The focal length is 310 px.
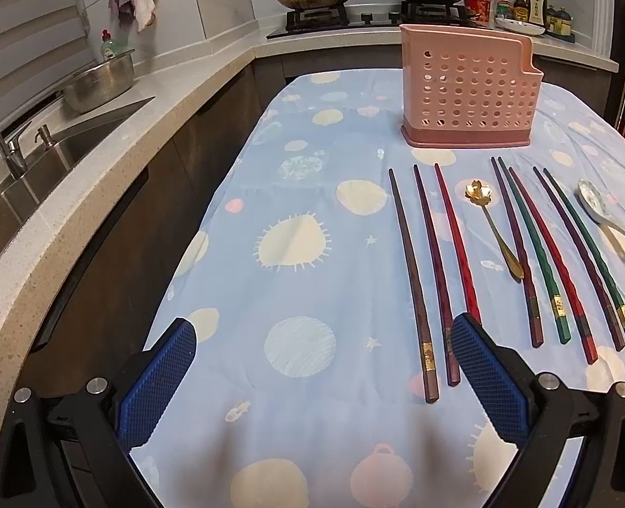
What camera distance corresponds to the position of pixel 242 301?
9.36 inches

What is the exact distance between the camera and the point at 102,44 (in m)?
0.692

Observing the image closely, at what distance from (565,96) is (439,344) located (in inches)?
26.19

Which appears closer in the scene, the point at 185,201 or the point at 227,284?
the point at 227,284

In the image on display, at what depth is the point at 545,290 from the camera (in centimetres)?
19.7

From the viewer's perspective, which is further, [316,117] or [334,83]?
[334,83]

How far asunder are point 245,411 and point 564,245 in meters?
0.296

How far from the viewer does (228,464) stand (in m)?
0.156

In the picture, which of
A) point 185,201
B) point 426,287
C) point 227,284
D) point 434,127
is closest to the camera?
point 426,287

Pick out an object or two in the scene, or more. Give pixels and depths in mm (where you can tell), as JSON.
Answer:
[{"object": "pink perforated utensil holder", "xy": [467, 93], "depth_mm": 293}, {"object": "gold flower-headed spoon", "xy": [495, 229], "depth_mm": 248}, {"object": "blue patterned tablecloth", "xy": [299, 221], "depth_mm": 288}, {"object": "steel sink", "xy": [14, 191]}, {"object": "white ceramic spoon", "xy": [606, 214]}]

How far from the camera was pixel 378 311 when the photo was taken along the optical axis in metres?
0.216

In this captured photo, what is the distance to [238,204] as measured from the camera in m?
0.320

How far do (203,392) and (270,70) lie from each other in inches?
35.88

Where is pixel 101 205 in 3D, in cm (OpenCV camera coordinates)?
(-25.2, -5.2, 30.7)

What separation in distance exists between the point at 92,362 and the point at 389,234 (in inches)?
14.48

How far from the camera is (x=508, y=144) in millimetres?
334

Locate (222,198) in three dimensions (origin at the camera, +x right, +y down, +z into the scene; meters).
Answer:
(-0.099, -0.059, 0.330)

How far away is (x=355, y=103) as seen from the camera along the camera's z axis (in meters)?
0.459
